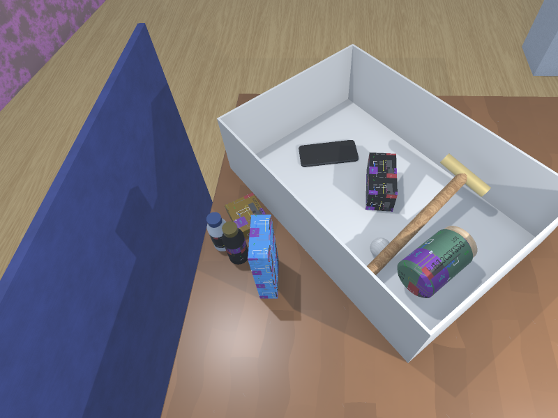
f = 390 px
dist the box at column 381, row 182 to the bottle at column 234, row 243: 34.4 cm
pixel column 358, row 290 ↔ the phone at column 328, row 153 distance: 39.9 cm
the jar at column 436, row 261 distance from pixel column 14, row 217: 218.6 cm
